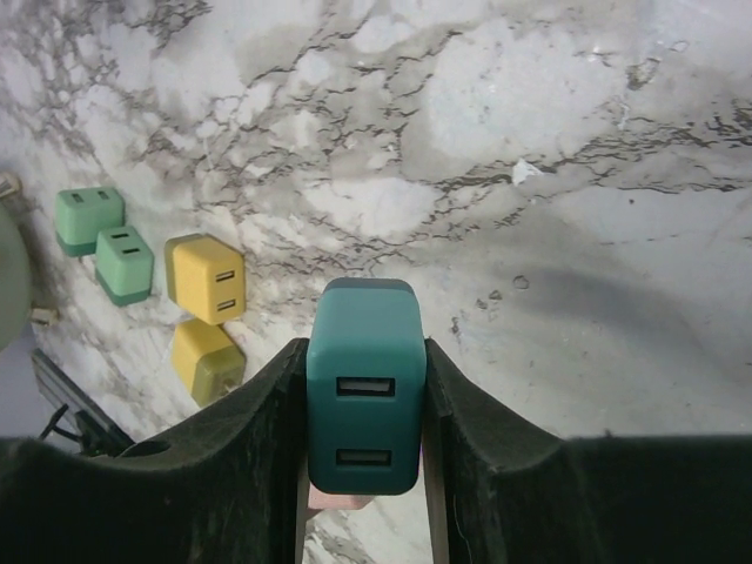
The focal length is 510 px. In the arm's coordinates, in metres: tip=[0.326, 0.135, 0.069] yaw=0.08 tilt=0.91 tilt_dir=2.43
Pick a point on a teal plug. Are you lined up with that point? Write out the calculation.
Teal plug: pixel (366, 388)
Going straight down, the gripper lands at: (476, 302)
Error right in the image ≈ 0.026 m, ignoring height (the point only appears left of the landing spot because of the viewpoint)
Error up in the image ≈ 0.007 m, ignoring height (the point only appears below the landing spot because of the viewpoint)
Image right, in the arm's axes = (cos(yaw), sin(yaw)) = (cos(0.08), sin(0.08)) = (0.997, 0.080)
Image up, in the arm's axes = (-sin(yaw), cos(yaw)) = (-0.080, 0.997)
Move = error right × image right + error up × image up = 0.026 × (0.997, 0.080) + 0.007 × (-0.080, 0.997) = (0.025, 0.009) m
Goal = tip + move = (0.326, 0.135) + (0.025, 0.009) = (0.351, 0.144) m
Length of the move = √(0.025² + 0.009²) = 0.027 m
Lined up (within 0.02 m)? 0.027 ≥ 0.02, so no
